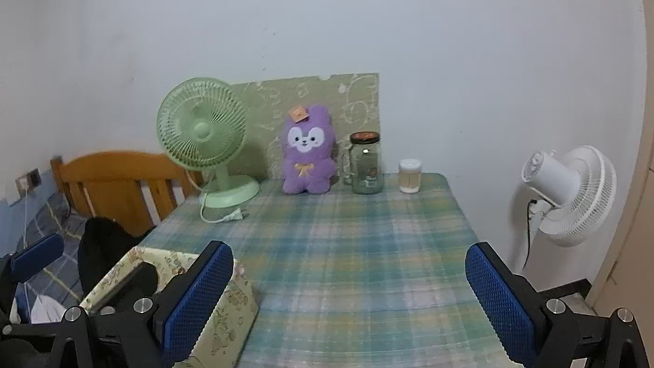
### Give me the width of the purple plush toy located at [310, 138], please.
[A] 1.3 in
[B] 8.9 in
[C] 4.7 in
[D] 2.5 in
C

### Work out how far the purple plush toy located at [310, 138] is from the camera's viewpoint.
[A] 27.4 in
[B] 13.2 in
A

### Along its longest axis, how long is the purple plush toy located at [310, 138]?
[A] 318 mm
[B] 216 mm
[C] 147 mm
B

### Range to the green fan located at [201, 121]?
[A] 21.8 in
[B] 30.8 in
A

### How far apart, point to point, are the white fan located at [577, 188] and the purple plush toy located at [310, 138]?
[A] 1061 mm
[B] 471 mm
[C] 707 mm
C

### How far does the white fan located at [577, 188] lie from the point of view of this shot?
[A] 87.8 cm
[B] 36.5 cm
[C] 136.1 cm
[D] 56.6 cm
D

